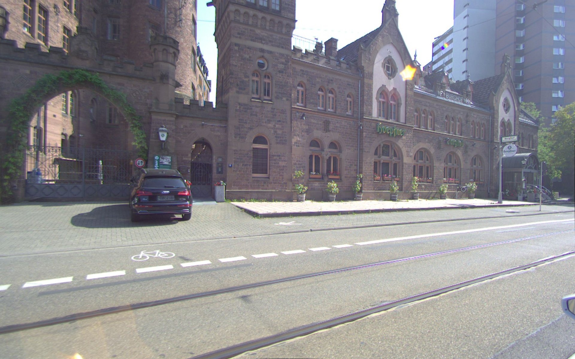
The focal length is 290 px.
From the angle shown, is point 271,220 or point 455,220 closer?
point 271,220

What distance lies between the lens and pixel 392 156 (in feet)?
70.1

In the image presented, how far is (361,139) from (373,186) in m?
3.25

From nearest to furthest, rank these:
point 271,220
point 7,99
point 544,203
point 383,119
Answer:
point 271,220 < point 7,99 < point 383,119 < point 544,203

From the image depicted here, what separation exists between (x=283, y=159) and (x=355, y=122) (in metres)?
6.25

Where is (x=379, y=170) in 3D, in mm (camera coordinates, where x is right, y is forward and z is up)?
(6423, 21004, 800)

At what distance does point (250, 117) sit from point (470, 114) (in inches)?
868

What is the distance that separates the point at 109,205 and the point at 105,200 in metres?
1.28

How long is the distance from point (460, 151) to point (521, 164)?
239 inches

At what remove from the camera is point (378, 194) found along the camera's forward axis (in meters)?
20.1

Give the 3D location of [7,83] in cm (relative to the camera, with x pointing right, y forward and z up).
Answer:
(-1122, 1175, 375)

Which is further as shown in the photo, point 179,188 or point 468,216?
point 468,216

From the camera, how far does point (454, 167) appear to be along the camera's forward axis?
2622 centimetres

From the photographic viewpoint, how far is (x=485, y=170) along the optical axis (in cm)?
2842

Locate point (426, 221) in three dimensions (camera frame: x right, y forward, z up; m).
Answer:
(5.62, 12.06, -1.57)

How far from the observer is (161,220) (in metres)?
9.58

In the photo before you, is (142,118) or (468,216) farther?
(468,216)

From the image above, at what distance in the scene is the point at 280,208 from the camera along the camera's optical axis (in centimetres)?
1237

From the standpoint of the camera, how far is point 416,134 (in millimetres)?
22840

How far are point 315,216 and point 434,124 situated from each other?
17.4 m

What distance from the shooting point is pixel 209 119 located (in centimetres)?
1491

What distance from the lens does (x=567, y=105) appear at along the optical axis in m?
33.4

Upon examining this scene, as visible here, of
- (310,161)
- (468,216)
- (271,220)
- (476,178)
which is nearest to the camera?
(271,220)
